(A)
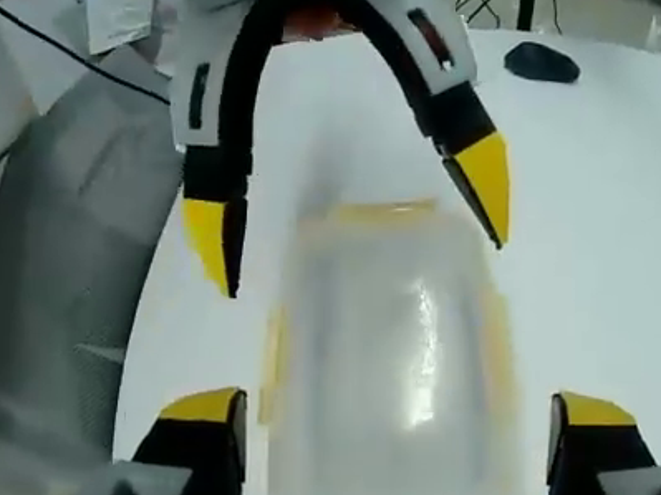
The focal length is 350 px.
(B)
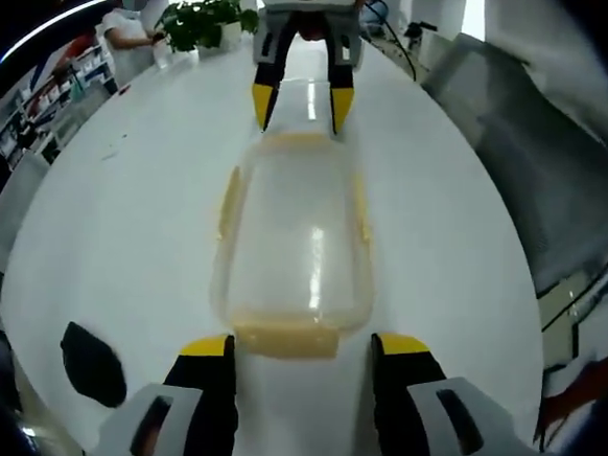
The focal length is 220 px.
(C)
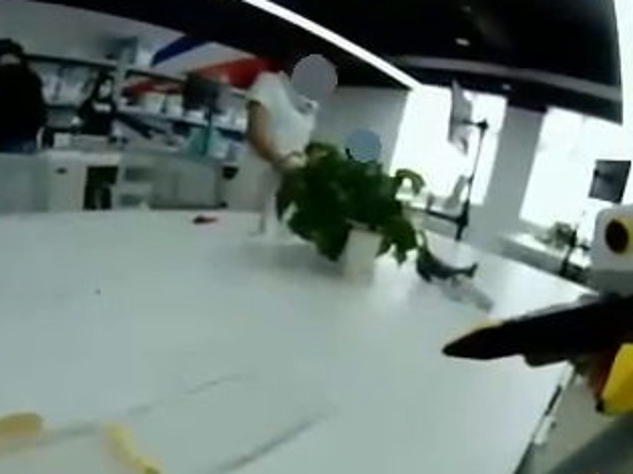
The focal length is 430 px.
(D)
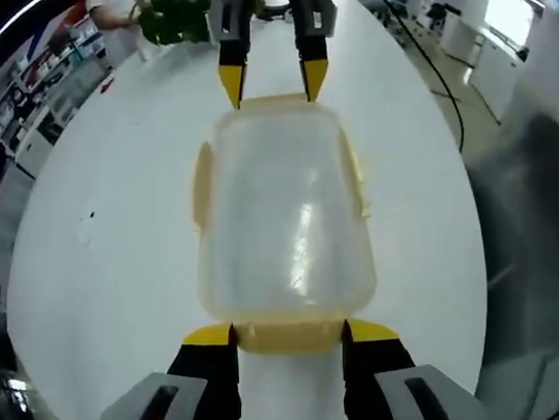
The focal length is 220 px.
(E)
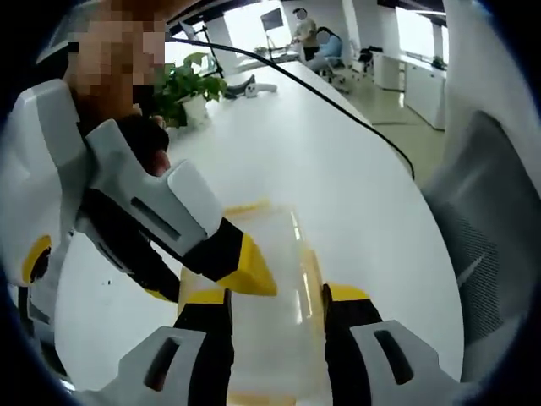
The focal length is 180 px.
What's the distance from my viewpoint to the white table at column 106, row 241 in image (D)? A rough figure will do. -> 25cm
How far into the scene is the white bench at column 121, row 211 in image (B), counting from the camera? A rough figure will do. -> 20cm
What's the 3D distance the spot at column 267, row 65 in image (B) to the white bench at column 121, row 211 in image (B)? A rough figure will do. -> 23cm
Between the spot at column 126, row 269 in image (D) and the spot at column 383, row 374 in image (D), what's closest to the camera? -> the spot at column 383, row 374 in image (D)
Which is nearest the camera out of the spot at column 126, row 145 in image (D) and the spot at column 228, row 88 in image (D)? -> the spot at column 228, row 88 in image (D)
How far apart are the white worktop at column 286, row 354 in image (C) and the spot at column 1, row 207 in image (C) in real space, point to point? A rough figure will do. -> 101cm
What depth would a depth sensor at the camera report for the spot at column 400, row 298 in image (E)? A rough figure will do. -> 14cm
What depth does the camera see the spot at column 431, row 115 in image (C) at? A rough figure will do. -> 568cm
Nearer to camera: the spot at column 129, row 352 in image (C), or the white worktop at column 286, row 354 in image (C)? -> the spot at column 129, row 352 in image (C)
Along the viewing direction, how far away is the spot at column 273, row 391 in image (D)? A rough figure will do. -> 15cm
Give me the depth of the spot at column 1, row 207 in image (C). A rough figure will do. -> 98cm
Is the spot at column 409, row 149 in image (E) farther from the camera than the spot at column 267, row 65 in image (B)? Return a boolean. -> true
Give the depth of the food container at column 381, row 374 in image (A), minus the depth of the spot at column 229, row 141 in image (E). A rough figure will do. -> -20cm
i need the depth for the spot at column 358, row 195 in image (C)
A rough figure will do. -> 93cm
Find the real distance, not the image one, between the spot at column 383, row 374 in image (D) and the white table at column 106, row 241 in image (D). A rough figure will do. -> 35cm
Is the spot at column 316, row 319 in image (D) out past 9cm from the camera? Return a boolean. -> true
